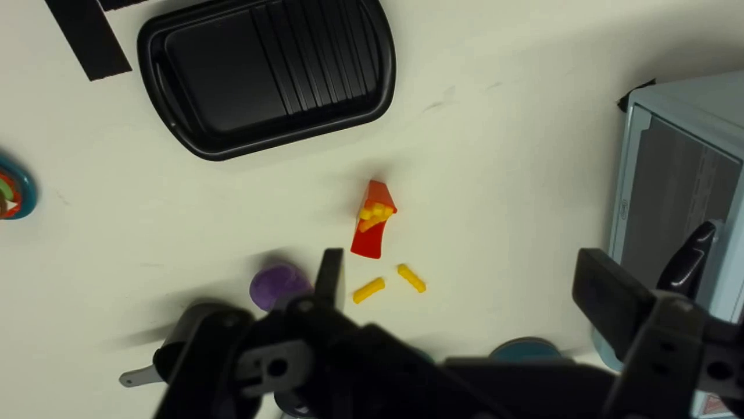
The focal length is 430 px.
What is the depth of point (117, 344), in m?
0.662
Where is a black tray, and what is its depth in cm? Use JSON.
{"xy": [269, 71], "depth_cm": 45.8}
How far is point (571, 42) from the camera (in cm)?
45.7
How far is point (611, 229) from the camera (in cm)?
57.4
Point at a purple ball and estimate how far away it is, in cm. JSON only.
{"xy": [280, 281], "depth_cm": 54.9}
